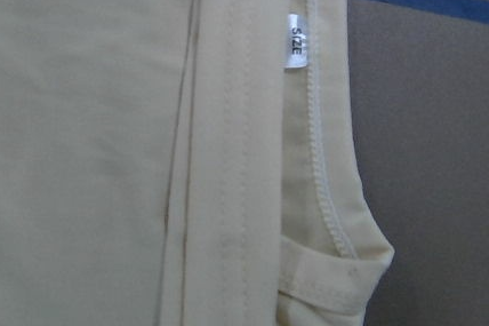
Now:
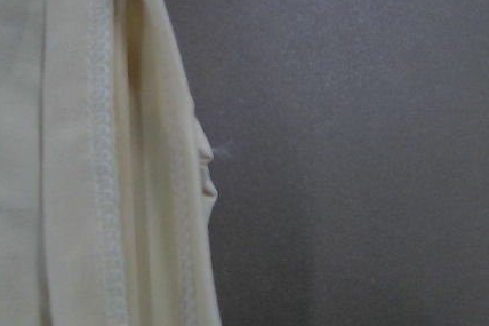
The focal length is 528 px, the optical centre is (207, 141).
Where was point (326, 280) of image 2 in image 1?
out of view
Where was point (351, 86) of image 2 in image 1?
out of view
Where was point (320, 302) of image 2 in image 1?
out of view
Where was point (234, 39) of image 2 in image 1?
out of view
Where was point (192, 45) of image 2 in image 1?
out of view
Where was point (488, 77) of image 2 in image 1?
out of view
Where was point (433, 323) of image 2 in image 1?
out of view
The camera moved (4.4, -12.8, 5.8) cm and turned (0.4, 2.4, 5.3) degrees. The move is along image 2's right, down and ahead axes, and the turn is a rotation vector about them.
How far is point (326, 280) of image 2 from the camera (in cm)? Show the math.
Match in image 1: out of view, so can't triangulate
Depth by eye ≈ 15.6 cm
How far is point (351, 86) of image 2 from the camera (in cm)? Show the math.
Match in image 1: out of view, so can't triangulate
Depth by eye ≈ 17.1 cm
